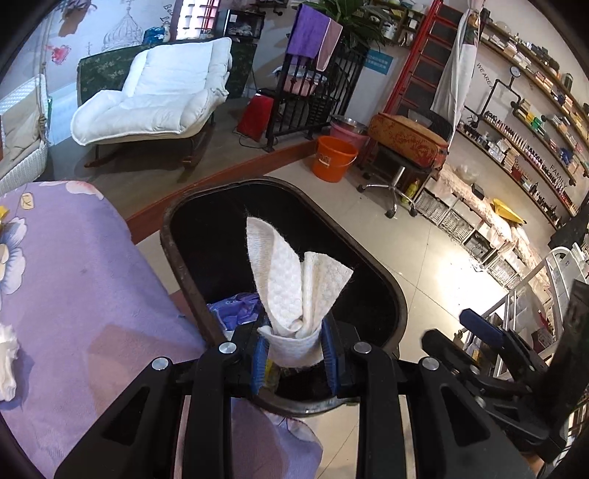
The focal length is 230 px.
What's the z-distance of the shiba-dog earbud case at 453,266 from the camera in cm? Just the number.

Not in frame

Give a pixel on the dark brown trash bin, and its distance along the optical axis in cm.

371,265, 26.9 centimetres

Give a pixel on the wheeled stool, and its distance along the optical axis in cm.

401,154, 120.1 centimetres

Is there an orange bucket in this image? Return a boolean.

True

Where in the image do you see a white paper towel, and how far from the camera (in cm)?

294,287, 9.8 centimetres

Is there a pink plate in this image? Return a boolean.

False

